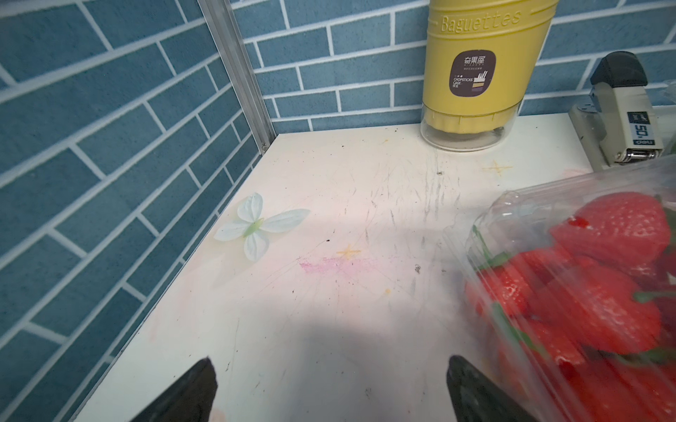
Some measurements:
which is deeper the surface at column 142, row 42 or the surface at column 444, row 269 surface at column 142, row 42
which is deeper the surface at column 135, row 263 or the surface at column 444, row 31 surface at column 135, row 263
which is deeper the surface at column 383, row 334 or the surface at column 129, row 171 surface at column 129, row 171
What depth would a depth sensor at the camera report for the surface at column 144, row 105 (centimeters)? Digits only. 29.4
